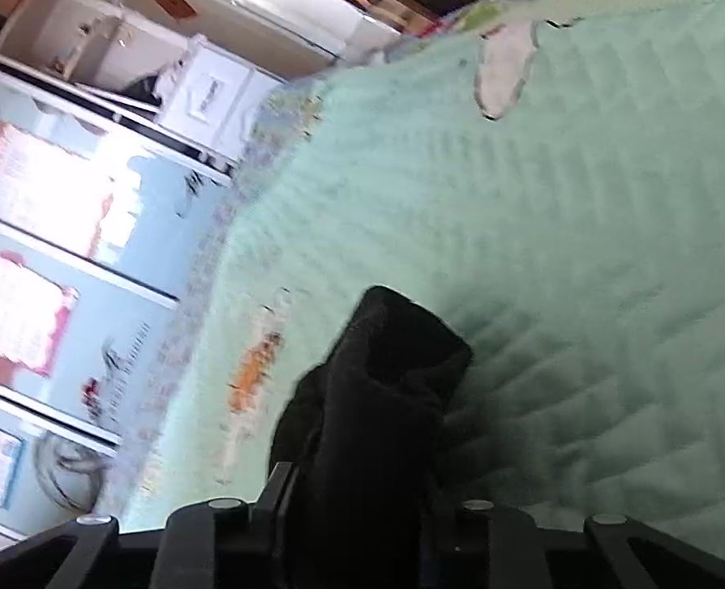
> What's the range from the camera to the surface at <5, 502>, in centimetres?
242.1 centimetres.
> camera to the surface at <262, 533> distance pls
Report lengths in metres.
0.091 metres.
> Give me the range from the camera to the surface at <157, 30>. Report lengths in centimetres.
248.9 centimetres.
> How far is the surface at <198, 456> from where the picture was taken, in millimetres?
590 millimetres.
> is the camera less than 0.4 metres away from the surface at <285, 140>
No.
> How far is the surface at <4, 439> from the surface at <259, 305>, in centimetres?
241.9 centimetres.
